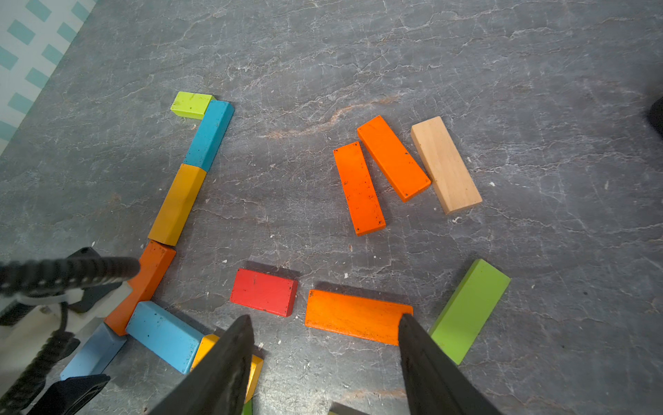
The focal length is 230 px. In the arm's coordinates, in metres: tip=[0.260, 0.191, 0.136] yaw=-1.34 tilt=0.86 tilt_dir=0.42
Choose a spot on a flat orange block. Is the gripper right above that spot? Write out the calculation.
Flat orange block: at (355, 321)
Where the gripper would land: (355, 316)
Error right in the picture ≈ -0.001 m
Error up in the picture ≈ -0.003 m
Picture right, in the arm's axes = (cos(yaw), sin(yaw)) = (cos(-1.34), sin(-1.34)) = (0.229, -0.973)
Picture up, in the arm's axes = (-sin(yaw), cos(yaw)) = (0.973, 0.229)
Move = error right × picture right + error up × picture up = -0.001 × (0.229, -0.973) + (-0.003) × (0.973, 0.229) = (-0.003, 0.000) m
Target = tip + move = (0.260, 0.191) + (-0.003, 0.000) = (0.257, 0.191) m
Length of the move = √((-0.003)² + 0.000²) = 0.003 m
Lined up (within 0.02 m)? 0.003 < 0.02, so yes
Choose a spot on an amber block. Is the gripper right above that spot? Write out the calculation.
Amber block: at (177, 204)
Where the gripper would land: (355, 316)
Error right in the picture ≈ -0.207 m
Error up in the picture ≈ 0.109 m
Picture right, in the arm's axes = (cos(yaw), sin(yaw)) = (cos(-1.34), sin(-1.34)) = (0.229, -0.973)
Picture up, in the arm's axes = (-sin(yaw), cos(yaw)) = (0.973, 0.229)
Move = error right × picture right + error up × picture up = -0.207 × (0.229, -0.973) + 0.109 × (0.973, 0.229) = (0.059, 0.226) m
Target = tip + move = (0.260, 0.191) + (0.059, 0.226) = (0.319, 0.417) m
Length of the move = √(0.059² + 0.226²) = 0.234 m
Lined up (within 0.02 m)? 0.234 ≥ 0.02, so no
